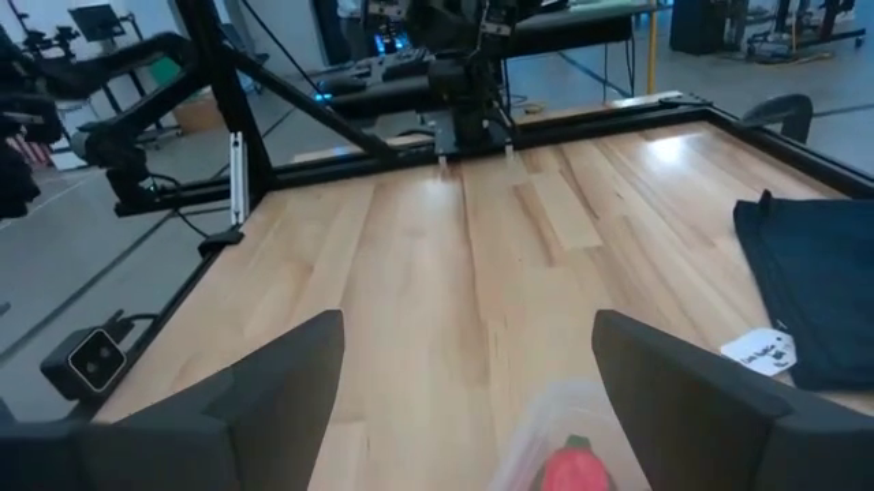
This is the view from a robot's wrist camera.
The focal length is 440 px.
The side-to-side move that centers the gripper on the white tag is 216 millimetres to the right.
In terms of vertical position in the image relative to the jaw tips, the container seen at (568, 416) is further down.
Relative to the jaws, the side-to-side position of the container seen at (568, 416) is 64 millimetres to the right.
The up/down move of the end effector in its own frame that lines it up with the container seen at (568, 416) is 117 millimetres down.
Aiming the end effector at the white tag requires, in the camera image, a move down.
